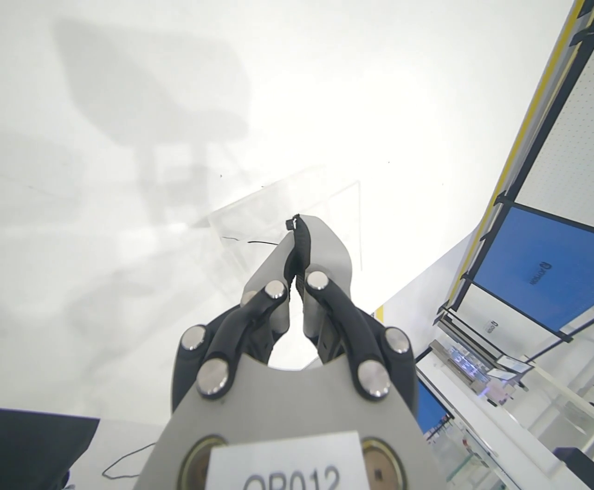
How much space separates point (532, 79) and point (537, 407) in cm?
552.0

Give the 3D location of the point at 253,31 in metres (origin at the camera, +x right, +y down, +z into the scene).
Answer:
(-0.023, -0.100, 0.103)

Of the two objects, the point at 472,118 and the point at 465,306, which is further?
the point at 465,306

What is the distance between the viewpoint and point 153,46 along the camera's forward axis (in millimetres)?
89

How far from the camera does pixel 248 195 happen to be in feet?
0.473

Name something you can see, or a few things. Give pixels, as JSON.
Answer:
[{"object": "thin black strand", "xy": [257, 241]}, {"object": "clear plastic box", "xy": [287, 204]}]

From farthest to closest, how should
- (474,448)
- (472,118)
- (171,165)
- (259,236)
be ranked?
(474,448), (472,118), (259,236), (171,165)

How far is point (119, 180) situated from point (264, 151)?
80 millimetres

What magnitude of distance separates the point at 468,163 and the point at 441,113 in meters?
0.112

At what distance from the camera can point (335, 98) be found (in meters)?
0.141

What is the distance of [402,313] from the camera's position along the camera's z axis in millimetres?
2541

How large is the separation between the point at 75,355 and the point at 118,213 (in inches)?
4.28

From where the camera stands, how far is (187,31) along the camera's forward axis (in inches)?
3.60

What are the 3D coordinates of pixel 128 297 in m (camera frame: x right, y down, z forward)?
(-0.112, 0.041, 0.136)

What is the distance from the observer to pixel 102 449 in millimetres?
1147

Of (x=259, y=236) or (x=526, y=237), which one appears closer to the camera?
(x=259, y=236)

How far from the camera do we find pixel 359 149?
0.567 ft

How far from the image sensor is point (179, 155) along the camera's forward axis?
113mm
